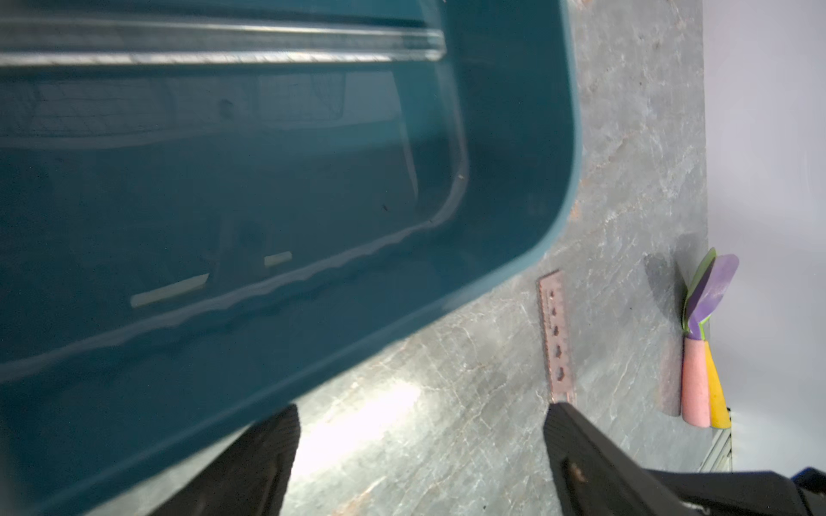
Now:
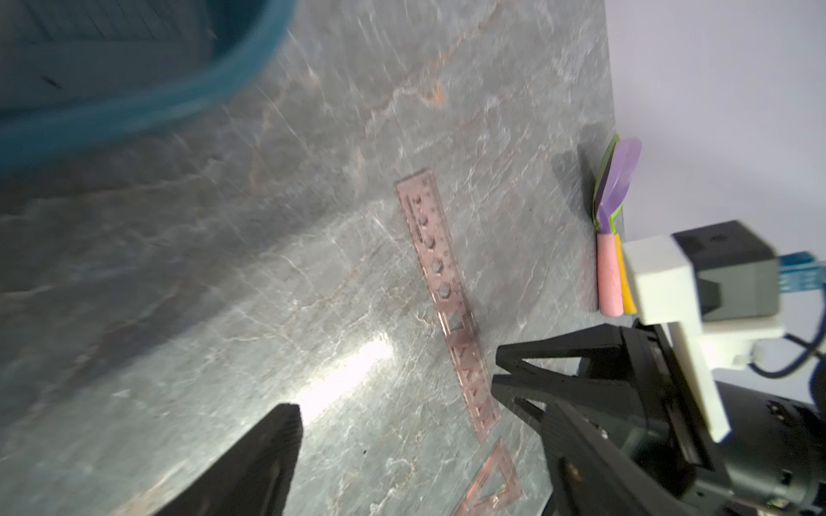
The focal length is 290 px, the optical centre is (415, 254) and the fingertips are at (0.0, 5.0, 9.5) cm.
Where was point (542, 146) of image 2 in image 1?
[645, 253]
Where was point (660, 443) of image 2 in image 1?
out of view
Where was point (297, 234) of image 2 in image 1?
[474, 312]
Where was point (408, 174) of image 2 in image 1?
[548, 272]
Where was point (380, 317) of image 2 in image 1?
[513, 388]
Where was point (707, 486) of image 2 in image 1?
out of view
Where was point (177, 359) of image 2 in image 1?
[396, 395]
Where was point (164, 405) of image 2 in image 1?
[383, 430]
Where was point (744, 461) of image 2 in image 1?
out of view
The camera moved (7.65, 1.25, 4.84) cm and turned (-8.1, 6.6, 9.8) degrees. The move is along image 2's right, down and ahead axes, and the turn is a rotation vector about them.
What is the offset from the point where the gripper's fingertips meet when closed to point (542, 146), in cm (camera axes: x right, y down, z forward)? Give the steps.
Match in image 1: (645, 253)
Lens distortion: small
Corrected for the turn = (645, 253) rotated by (8.1, -6.6, -9.8) degrees = (592, 179)
Parallax in x = 592 − 542 = 50 px
Pixels from centre = 592 − 415 = 177 px
Depth = (focal length × move right − pixels from centre × move ahead) ÷ parallax = (290 × 7.65 − 177 × 4.84) ÷ 50 = (2218.5 − 856.68) ÷ 50 = 1361.82 ÷ 50 = 27.2 cm
Right of the camera ≈ 11.9 cm
Down from the camera ≈ -9.4 cm
From the fingertips = (right, down, depth) − fingertips = (11.9, -9.4, 27.2) − (0.0, 5.0, 9.5) = (11.9, -14.4, 17.7) cm
Would closing now pinch that exact spot? no
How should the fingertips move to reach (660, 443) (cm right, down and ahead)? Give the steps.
Match in image 1: out of view, so can't triangulate
Depth by eye ≈ 13.0 cm
Right of the camera ≈ 11.0 cm
Down from the camera ≈ 8.0 cm
From the fingertips = (right, down, depth) − fingertips = (11.0, 8.0, 13.0) − (0.0, 5.0, 9.5) = (11.0, 3.0, 3.5) cm
Would closing now pinch that exact spot? no
